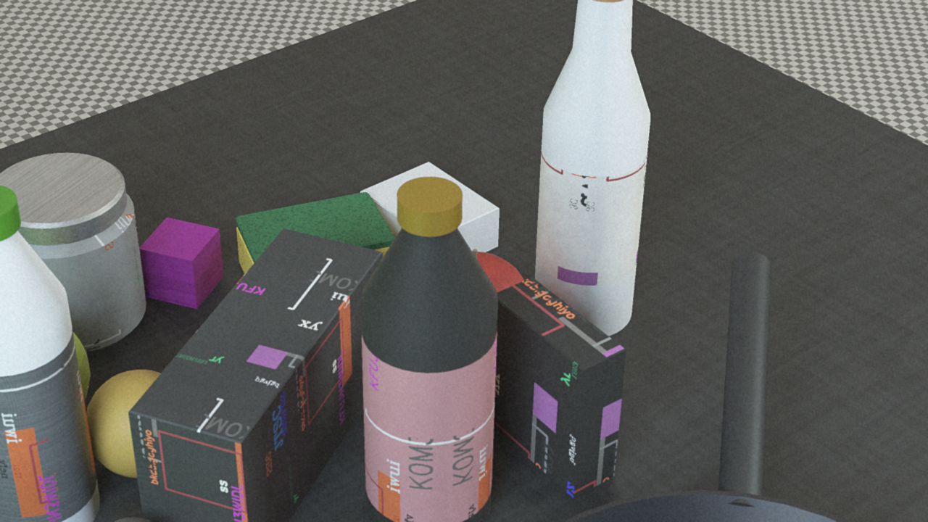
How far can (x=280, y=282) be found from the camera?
0.84 metres

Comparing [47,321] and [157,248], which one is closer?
[47,321]

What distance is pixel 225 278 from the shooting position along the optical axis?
3.269ft

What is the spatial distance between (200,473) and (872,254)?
0.48 meters

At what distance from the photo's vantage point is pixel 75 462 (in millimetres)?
792

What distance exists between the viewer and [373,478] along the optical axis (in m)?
0.80

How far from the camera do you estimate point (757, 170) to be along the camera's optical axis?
110.8 cm

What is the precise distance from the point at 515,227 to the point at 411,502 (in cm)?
29.7

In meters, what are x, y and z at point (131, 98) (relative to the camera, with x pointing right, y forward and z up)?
(-0.555, 2.666, 0.272)

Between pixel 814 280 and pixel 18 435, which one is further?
pixel 814 280

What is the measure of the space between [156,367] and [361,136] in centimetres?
28.1

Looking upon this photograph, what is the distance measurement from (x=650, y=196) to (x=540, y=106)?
0.449 feet

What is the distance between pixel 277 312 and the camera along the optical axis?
82.3 cm

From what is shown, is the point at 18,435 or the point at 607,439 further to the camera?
the point at 607,439

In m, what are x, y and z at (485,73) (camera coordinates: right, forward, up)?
(0.016, 1.214, 0.142)

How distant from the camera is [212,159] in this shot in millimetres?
1109

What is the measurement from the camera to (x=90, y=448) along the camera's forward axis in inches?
31.83
